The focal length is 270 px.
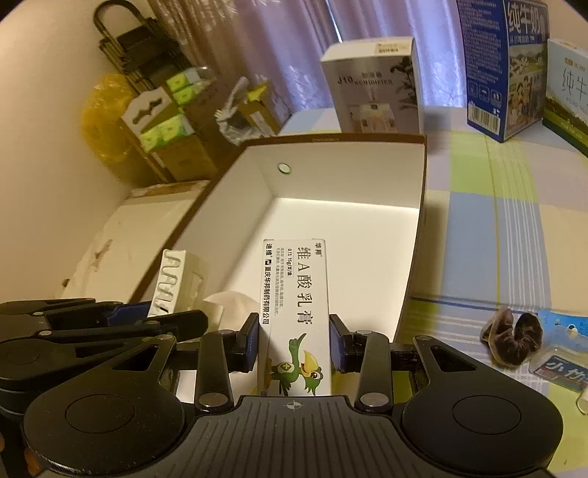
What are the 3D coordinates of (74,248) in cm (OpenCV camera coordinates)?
(-121.9, -2.8, 116.6)

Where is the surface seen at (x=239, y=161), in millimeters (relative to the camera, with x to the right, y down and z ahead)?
(-75, -126, 358)

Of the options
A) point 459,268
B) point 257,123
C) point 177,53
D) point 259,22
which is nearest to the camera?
point 459,268

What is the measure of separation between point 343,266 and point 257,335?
8.55 inches

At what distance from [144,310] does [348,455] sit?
172 millimetres

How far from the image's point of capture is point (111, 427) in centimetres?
3.9

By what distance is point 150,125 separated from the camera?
1019mm

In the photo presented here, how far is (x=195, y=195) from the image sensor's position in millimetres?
1089

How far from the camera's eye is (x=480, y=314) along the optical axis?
9.26 inches

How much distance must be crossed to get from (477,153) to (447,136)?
7.1 centimetres

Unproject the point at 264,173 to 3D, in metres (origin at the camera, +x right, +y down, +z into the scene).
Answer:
(-0.045, -0.120, 0.402)

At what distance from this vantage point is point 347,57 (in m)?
0.30

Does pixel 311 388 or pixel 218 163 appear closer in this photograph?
pixel 311 388

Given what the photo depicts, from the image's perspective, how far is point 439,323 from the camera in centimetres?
25.0

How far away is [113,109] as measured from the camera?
3.224ft

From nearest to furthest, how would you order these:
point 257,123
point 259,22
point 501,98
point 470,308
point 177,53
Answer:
point 470,308 < point 501,98 < point 257,123 < point 259,22 < point 177,53

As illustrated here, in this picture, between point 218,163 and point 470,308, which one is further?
point 218,163

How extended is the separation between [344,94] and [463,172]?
21.6cm

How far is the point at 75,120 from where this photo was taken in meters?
0.98

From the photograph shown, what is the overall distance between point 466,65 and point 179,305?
0.54 m

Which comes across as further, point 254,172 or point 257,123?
point 257,123

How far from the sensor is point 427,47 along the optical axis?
0.92 m

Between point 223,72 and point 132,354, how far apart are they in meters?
1.83
